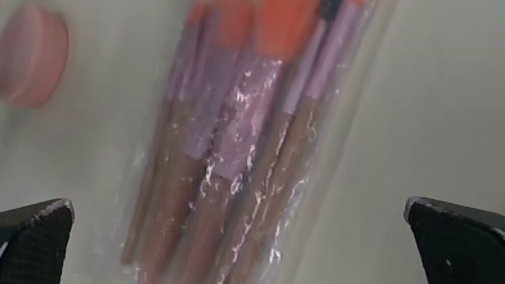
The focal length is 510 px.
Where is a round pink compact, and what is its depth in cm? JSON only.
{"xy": [31, 53], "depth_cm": 25.5}
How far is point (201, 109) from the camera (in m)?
0.175
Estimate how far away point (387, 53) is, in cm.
13.2
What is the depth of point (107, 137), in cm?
21.4
